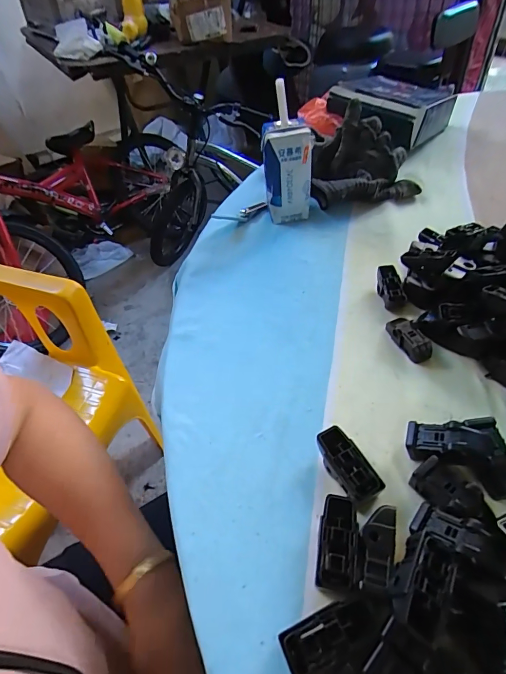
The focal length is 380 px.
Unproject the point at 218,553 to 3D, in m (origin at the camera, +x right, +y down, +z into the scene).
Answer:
(-0.021, 0.132, 0.232)

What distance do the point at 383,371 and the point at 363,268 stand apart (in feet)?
0.420

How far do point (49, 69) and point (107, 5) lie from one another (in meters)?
0.916

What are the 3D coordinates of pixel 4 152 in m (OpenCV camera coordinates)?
(-1.327, -0.988, 2.035)

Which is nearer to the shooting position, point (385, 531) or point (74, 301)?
point (385, 531)

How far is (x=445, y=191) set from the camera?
47.1cm

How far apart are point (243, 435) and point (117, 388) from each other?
62.3cm

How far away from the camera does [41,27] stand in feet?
5.228

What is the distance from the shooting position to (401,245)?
0.391m

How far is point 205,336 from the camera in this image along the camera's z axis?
1.155 ft

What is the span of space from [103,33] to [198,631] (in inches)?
71.62

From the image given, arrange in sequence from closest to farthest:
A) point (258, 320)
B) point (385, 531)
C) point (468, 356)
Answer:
point (385, 531) < point (468, 356) < point (258, 320)

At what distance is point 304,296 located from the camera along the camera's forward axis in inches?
15.01

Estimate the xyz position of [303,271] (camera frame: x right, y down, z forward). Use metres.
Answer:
(0.053, -0.069, 0.400)

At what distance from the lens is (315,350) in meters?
0.336

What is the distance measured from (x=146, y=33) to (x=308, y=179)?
154.4 cm

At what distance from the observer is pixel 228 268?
418 millimetres

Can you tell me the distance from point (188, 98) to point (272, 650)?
142.1 centimetres

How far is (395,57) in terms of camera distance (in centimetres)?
173.8

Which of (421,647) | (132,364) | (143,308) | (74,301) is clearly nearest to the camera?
(421,647)

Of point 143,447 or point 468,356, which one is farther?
point 143,447

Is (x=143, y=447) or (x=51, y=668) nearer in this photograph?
(x=51, y=668)

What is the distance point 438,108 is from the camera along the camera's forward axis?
1.881 ft
